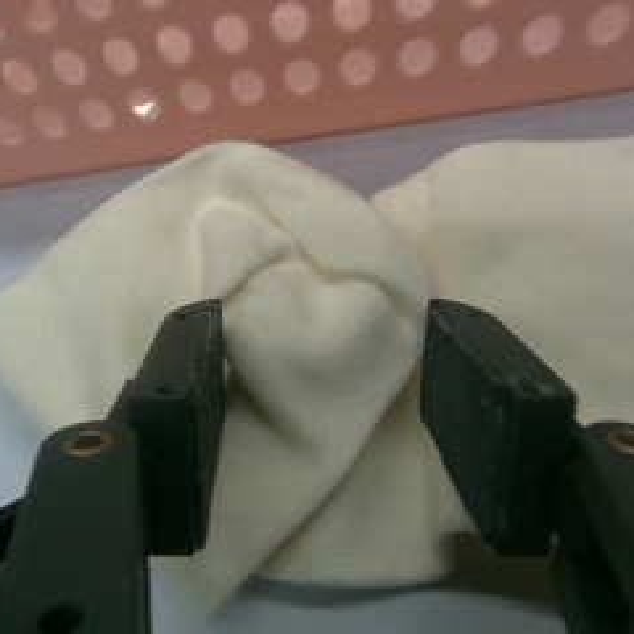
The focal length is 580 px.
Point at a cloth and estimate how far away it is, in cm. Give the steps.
Location: (558, 233)
Edge pixels: (349, 191), (399, 581)
Size in pixels = √((399 − 349)² + (581 − 191)²) = 393 px
Physical size ≈ 6.8 cm
Distance = focal length × physical size ÷ size in pixels = 580 × 6.8 ÷ 393 = 10.0 cm
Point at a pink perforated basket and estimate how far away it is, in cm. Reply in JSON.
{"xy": [14, 91], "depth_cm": 15.8}
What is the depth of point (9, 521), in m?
0.066
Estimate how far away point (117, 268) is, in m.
0.118
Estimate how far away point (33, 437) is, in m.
0.128
